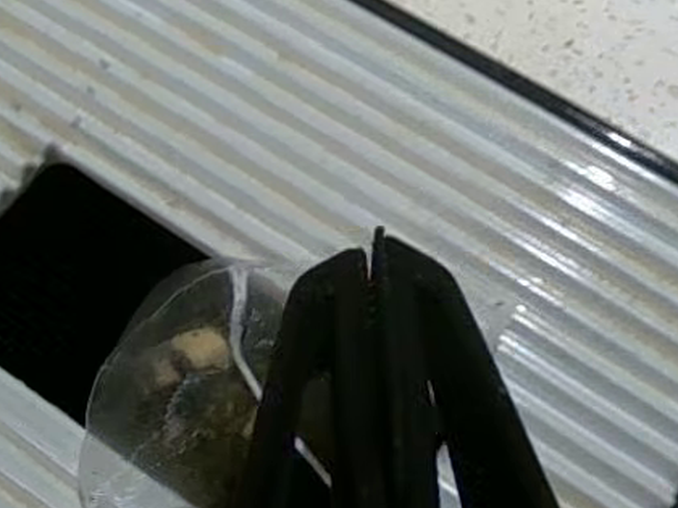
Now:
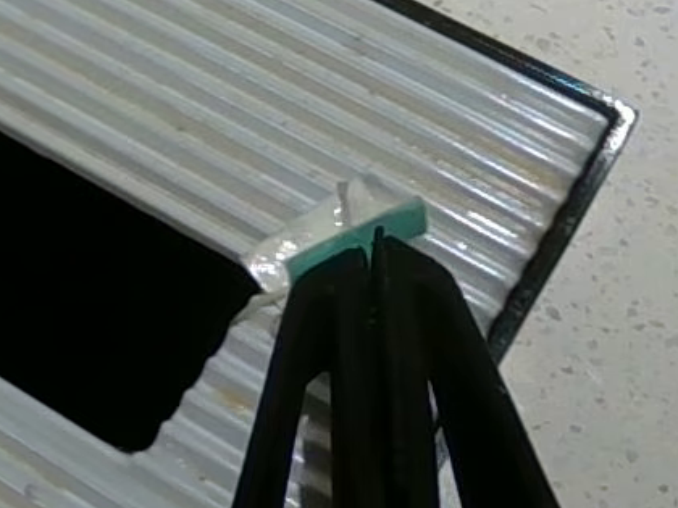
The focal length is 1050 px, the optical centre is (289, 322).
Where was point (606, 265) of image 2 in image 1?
out of view
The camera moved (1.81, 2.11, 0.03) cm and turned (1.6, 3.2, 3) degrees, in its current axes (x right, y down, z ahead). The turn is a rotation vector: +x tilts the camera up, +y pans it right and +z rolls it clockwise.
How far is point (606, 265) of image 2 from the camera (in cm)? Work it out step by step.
Same point in image 1: out of view, so can't triangulate
Estimated depth: about 31.5 cm
